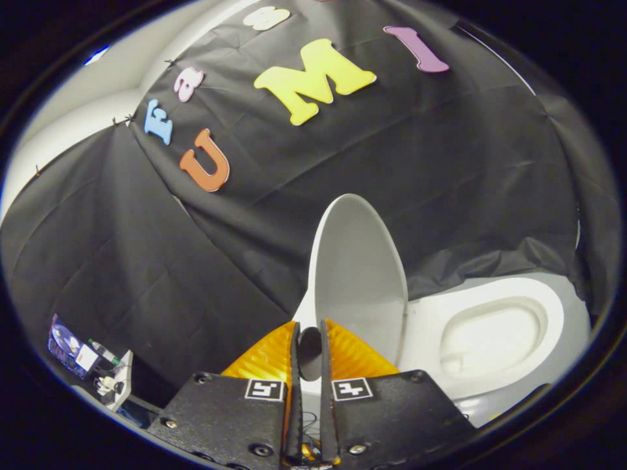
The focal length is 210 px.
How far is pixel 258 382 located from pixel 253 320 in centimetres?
125.7

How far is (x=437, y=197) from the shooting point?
80.8cm

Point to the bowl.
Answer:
(490,339)

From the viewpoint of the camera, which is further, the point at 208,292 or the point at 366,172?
the point at 208,292

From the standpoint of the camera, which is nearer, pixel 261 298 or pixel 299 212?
pixel 299 212

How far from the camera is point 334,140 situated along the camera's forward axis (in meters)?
0.769

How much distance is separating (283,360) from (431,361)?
43.9cm

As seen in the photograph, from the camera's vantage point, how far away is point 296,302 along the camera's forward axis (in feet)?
4.223

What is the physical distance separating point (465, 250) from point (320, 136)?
97.1cm

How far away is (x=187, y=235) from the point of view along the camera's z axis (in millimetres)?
1082

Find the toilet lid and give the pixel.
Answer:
(356,274)

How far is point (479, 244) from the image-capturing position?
33.79 inches

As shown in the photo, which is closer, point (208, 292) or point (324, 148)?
point (324, 148)

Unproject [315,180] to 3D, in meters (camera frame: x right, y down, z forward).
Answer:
(0.010, -0.277, 0.906)

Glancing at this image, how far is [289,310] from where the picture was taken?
1.290m

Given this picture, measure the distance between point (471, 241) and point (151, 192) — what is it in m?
1.843

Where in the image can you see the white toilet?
(543, 326)

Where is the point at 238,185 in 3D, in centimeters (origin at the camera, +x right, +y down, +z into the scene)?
(-38.5, -29.7, 101.2)

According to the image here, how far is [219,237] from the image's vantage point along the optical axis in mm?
1195

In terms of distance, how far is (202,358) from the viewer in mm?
875
